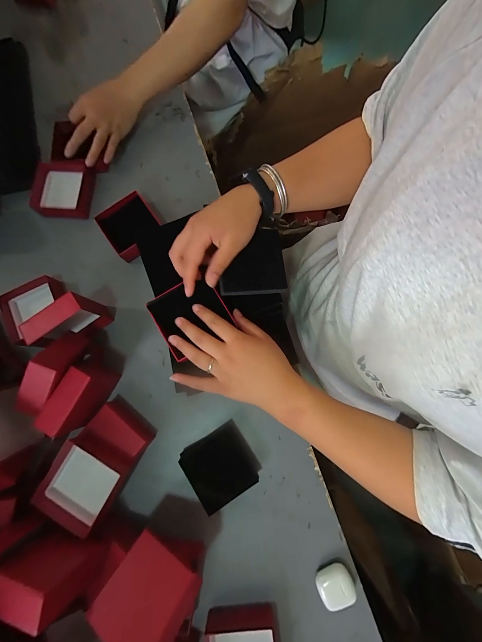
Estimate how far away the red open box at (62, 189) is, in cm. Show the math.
Opposite edges: (31, 189), (94, 189)
Real size ≈ 11.3 cm
Size in pixels = 94 - 31 = 63 px
Focal length ≈ 260 px
Depth = focal length × real size / size in pixels = 260 × 11.3 / 63 = 46.6 cm
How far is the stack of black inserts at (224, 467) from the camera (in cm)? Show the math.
Opposite edges: (191, 485), (250, 448)
Real size ≈ 10.1 cm
Size in pixels = √((250 - 191)² + (485 - 448)²) = 70 px
Depth = focal length × real size / size in pixels = 260 × 10.1 / 70 = 37.5 cm
